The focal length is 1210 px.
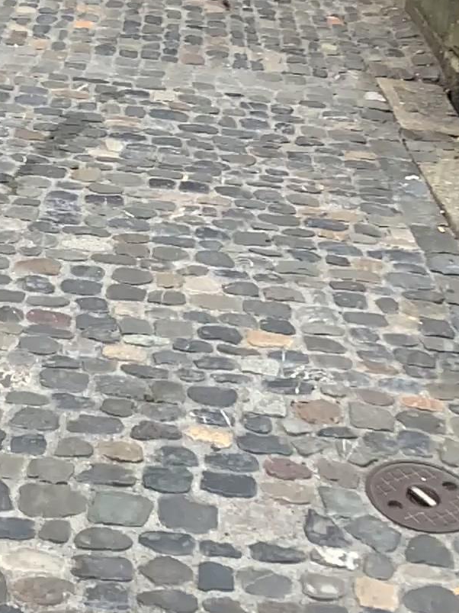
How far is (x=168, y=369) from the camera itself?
282cm

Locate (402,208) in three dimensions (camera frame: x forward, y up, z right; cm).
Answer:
(382, 31, 54)

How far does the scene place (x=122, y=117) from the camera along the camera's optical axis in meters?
4.23

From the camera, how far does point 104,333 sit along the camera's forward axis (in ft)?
9.56

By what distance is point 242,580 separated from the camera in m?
2.23

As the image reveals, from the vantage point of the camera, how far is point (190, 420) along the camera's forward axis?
265cm

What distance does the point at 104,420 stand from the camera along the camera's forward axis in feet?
8.52

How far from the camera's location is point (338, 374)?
114 inches

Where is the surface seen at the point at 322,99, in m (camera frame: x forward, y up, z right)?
(4.66, 0.80, 0.36)

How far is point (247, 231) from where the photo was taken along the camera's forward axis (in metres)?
3.53

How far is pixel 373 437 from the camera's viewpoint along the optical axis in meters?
2.70
